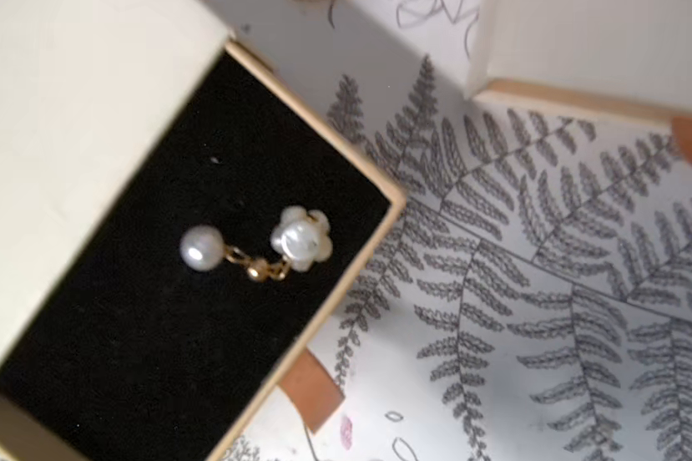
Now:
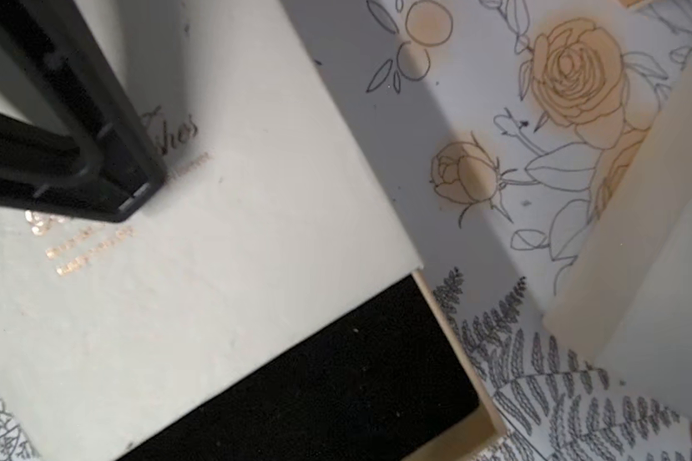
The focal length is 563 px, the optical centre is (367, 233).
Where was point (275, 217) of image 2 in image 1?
[50, 45]
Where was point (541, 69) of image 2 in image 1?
out of view
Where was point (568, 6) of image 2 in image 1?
out of view
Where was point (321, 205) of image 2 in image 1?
[94, 9]
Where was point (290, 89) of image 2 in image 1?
out of view
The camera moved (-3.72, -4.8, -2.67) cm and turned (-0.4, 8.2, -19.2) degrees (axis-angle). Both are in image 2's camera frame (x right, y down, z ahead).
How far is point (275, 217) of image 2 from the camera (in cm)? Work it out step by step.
Same point in image 1: (50, 45)
Lens distortion: small, but non-square pixels can throw off triangulation
Estimated depth: about 11.8 cm
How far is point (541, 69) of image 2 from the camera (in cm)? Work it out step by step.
Same point in image 1: out of view, so can't triangulate
Estimated depth: about 15.4 cm
